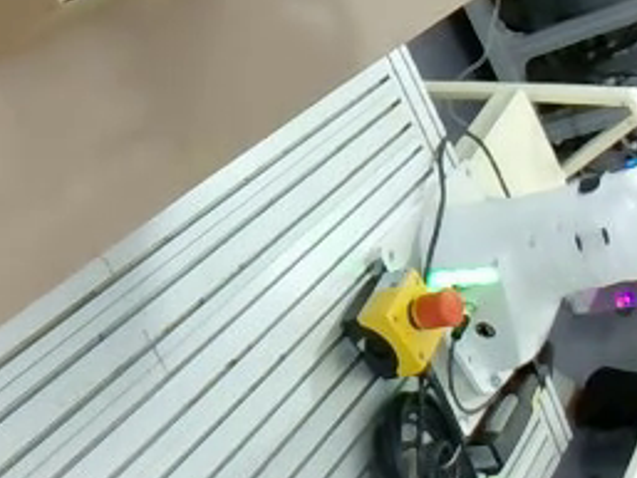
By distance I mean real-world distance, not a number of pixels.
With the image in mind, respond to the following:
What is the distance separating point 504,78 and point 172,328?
2.088 meters

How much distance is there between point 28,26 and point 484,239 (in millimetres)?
603

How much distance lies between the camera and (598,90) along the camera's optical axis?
1.401 metres

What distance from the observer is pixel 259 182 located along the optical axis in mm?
822

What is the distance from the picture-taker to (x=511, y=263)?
2.979ft

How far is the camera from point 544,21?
2.699m

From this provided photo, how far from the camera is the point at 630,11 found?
2.288 m

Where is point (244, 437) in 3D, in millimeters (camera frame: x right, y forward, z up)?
(-61, 751, -168)

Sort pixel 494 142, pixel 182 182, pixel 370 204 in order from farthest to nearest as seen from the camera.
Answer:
1. pixel 494 142
2. pixel 370 204
3. pixel 182 182

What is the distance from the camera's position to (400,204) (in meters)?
0.978

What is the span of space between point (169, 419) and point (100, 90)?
0.290 meters

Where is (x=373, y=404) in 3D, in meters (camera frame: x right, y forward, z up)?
(0.056, 0.886, -0.164)

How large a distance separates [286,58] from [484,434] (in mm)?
525

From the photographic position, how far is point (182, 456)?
69.8 centimetres

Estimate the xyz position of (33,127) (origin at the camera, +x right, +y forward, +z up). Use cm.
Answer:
(-15.8, 48.4, 6.3)

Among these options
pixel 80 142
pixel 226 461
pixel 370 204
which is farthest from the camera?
pixel 370 204

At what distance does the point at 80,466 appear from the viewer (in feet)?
2.055

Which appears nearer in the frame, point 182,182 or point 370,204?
point 182,182

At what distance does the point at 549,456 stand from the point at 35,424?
736mm

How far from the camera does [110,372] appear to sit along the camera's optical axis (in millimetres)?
663

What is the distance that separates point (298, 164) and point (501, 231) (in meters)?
0.224

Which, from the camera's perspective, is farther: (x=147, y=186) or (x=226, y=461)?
(x=226, y=461)
